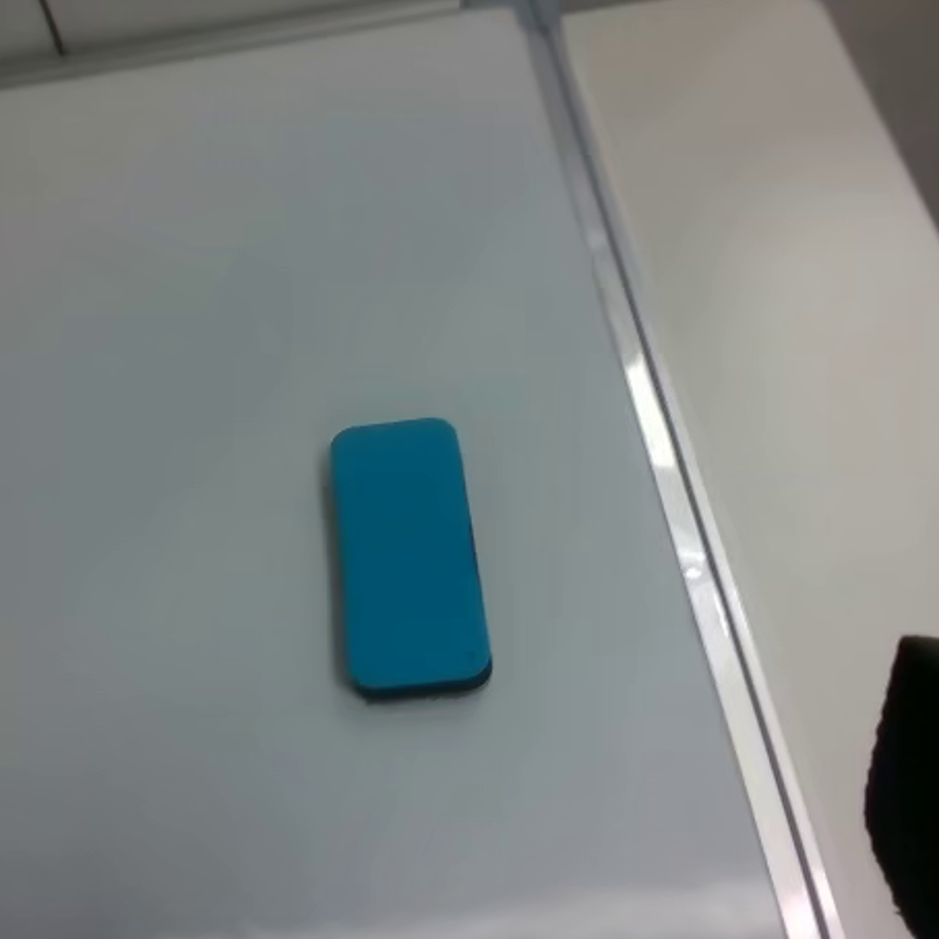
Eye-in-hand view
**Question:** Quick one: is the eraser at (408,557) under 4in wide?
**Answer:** yes

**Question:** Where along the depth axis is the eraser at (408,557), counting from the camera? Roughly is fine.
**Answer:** 47cm.

